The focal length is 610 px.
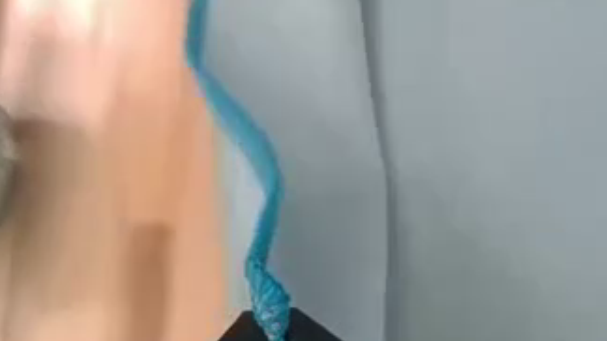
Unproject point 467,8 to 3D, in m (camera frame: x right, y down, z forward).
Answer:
(0.047, -0.047, 0.195)

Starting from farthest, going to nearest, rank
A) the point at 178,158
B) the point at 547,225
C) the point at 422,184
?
1. the point at 178,158
2. the point at 422,184
3. the point at 547,225

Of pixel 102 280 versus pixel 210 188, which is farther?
pixel 102 280

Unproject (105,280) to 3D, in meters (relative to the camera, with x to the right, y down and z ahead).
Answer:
(-0.089, 0.049, 0.259)

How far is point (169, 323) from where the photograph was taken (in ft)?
0.754

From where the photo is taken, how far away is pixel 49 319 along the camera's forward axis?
0.277 meters

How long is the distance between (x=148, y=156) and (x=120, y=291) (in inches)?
2.39

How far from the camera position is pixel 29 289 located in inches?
11.54

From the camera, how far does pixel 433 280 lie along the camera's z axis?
6.93 inches

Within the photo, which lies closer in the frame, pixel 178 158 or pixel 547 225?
pixel 547 225

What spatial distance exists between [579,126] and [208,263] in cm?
12.9

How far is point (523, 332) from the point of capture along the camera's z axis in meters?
0.159

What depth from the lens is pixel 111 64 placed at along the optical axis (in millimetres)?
302

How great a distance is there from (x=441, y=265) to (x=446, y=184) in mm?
23

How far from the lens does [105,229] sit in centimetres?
26.9

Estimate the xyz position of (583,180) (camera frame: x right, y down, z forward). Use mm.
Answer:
(68, 3, 162)

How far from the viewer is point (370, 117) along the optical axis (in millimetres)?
198

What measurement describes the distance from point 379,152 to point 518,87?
4.3 centimetres

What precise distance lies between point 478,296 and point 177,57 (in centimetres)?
16.8

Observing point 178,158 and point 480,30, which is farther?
point 178,158

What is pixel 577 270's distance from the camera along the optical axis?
6.18 inches

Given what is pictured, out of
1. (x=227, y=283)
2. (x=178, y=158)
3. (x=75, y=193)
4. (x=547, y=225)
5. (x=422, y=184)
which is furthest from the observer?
(x=75, y=193)

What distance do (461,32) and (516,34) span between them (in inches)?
0.63
